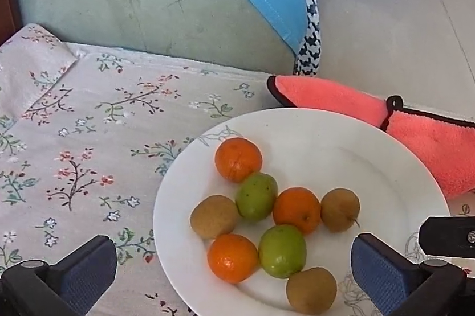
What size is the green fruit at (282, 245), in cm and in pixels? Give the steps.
Actual span ~ 3.2 cm
Endpoints: (282, 225), (282, 278)
Apparent span = 278 - 225 = 53 px
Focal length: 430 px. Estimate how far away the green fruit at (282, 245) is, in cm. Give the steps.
Distance from the camera = focal length * actual span / apparent span = 430 * 3.2 / 53 = 26.0 cm
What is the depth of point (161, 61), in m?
0.43
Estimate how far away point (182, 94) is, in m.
0.40
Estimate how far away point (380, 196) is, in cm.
30.2
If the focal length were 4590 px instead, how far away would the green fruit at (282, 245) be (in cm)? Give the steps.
Distance from the camera = focal length * actual span / apparent span = 4590 * 3.2 / 53 = 277.1 cm
